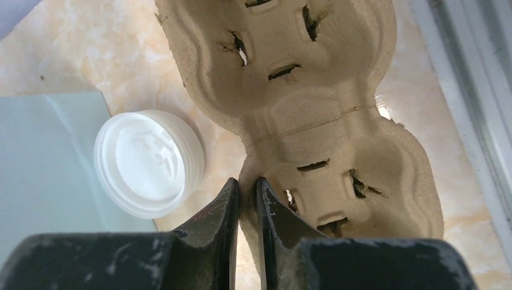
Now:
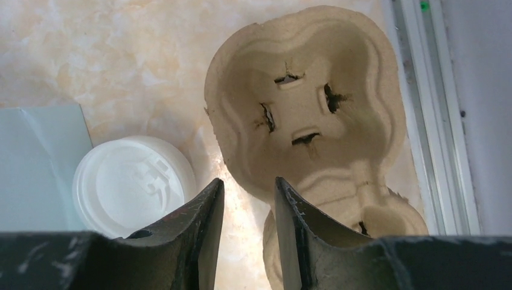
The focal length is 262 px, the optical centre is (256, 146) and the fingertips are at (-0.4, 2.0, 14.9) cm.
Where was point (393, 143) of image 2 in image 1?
[382, 51]
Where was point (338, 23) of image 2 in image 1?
out of view
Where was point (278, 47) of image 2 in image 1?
out of view
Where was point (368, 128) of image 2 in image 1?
[352, 45]
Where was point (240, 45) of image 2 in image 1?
out of view
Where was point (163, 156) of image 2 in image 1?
[164, 126]
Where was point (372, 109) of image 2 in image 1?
[355, 11]
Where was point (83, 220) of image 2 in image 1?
[107, 193]
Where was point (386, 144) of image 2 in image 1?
[374, 54]
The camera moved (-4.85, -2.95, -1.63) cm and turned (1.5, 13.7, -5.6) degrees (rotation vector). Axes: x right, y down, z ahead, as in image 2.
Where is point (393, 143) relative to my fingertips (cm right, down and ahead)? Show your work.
Match in image 1: (382, 51)
Lens distortion: small
With the camera's turn undone = (382, 51) rotated by (-1.5, -13.7, 5.6) degrees = (318, 75)
Parallax in x = 318 - 393 = -75 px
Pixels from centre = 318 - 256 = 62 px
Depth = (focal length * move right - pixels from centre * move ahead) / parallax = (262 * (-4.85) - 62 * (-1.63)) / (-75) = (-1270.7 - (-101.06)) / (-75) = -1169.64 / (-75) = 15.6 cm
Right of the camera = (x - centre x) * depth / focal length = (393 - 256) * 15.6 / 262 = 8.2 cm
Down from the camera = (y - centre y) * depth / focal length = (143 - 146) * 15.6 / 262 = -0.2 cm
From the fingertips = (right, down, depth) - fingertips = (8.2, -0.2, 15.6) - (-0.4, 2.0, 14.9) = (8.6, -2.2, 0.7) cm
If I closed now, would that point be between the fingertips? no
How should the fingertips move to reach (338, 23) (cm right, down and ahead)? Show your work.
Match in image 1: out of view, so can't triangulate
Depth ~ 14.8 cm
Right of the camera = (x - centre x) * depth / focal length = (338 - 256) * 14.8 / 262 = 4.6 cm
Down from the camera = (y - centre y) * depth / focal length = (23 - 146) * 14.8 / 262 = -6.9 cm
From the fingertips = (right, down, depth) - fingertips = (4.6, -6.9, 14.8) - (-0.4, 2.0, 14.9) = (5.0, -8.9, -0.1) cm
If I closed now, would that point be between the fingertips? no
